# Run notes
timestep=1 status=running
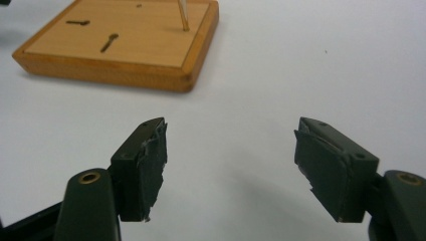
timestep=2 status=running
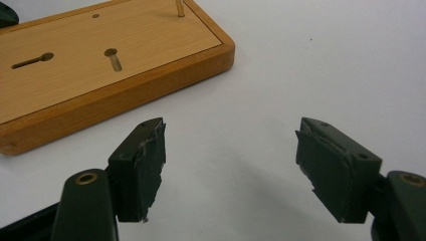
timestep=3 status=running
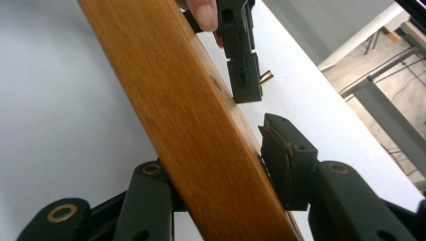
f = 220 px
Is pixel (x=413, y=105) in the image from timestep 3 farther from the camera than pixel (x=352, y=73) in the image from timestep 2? Yes
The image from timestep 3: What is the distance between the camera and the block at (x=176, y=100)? About 2.5 inches
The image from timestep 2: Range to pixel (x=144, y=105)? About 6.3 inches
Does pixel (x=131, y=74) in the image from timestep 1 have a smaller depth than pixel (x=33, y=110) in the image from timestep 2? No
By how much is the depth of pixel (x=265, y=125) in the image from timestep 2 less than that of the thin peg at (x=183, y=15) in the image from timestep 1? 1.9 inches
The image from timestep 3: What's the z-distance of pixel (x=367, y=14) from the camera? About 55.6 inches
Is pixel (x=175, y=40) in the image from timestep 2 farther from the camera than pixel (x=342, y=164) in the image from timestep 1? Yes
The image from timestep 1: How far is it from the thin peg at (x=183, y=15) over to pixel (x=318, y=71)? About 5.1 inches
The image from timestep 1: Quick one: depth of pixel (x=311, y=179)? About 3.3 inches
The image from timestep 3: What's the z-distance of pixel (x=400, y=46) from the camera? About 187.1 inches
